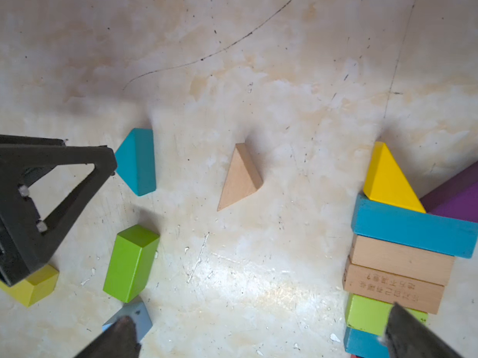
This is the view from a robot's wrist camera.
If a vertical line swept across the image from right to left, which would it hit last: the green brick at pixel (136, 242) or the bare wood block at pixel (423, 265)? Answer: the green brick
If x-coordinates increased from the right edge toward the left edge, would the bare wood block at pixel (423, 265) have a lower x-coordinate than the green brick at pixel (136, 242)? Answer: yes
